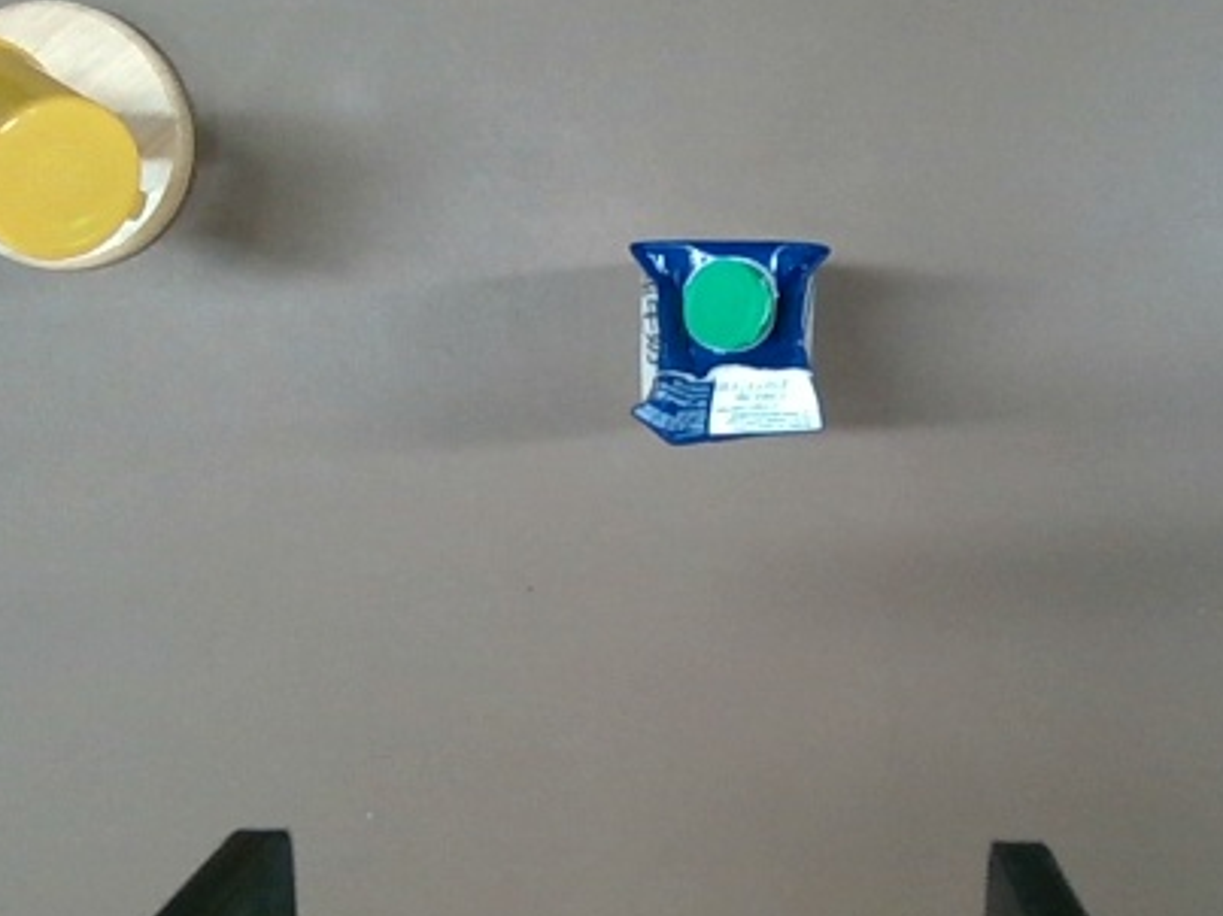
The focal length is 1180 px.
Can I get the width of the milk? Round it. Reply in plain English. I'd say 0.06 metres.
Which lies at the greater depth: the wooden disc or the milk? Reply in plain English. the wooden disc
